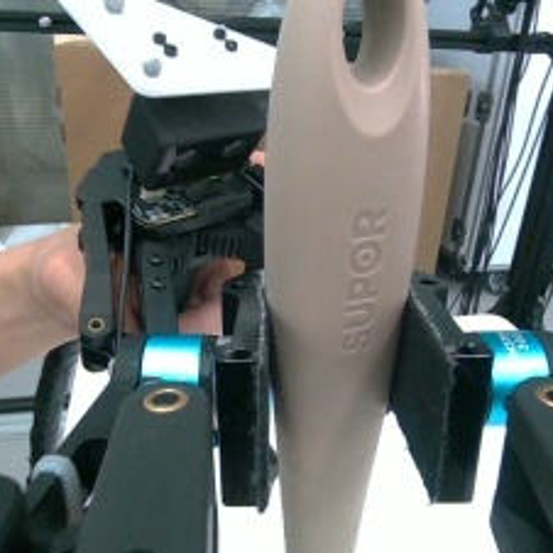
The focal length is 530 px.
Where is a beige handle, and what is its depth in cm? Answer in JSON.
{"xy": [348, 128], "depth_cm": 7.1}
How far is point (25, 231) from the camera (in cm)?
275.0
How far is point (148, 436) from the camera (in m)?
0.063
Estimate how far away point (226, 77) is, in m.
0.174
